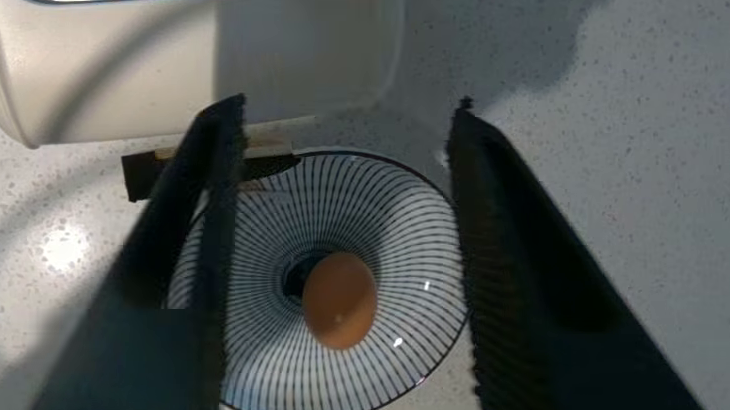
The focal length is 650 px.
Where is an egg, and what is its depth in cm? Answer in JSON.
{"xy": [338, 301], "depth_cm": 34.3}
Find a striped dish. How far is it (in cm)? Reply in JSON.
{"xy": [243, 358], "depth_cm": 37.8}
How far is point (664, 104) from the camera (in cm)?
39.9
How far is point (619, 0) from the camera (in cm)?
37.3
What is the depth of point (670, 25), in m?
0.382
